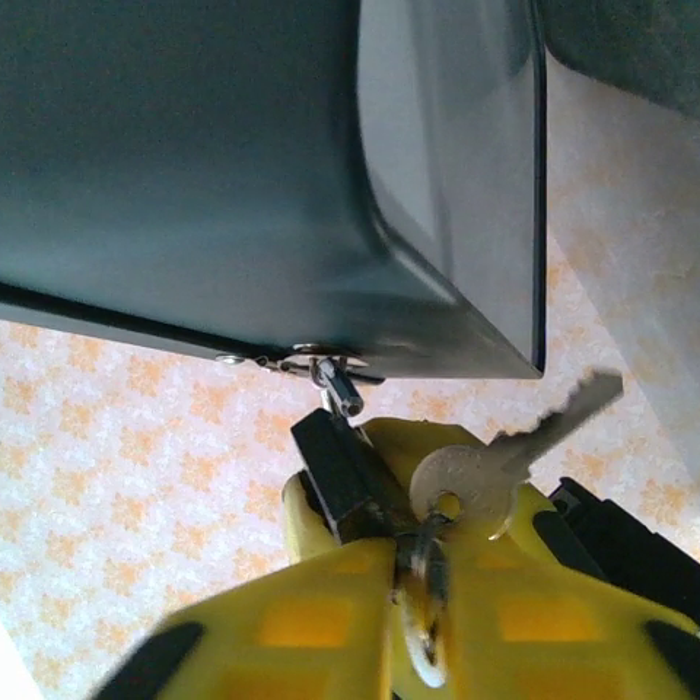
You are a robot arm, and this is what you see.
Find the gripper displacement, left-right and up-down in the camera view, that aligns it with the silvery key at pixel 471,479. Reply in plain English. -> 1.0 centimetres to the right and 0.3 centimetres up should do it.
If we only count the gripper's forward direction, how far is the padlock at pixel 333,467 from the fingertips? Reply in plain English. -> 1.9 centimetres or so.
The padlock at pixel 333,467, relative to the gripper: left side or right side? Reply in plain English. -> Looks like left.
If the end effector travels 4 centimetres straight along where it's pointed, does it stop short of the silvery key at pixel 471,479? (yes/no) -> no
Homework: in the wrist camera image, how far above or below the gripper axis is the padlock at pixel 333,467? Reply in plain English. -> Roughly 0.4 centimetres up.
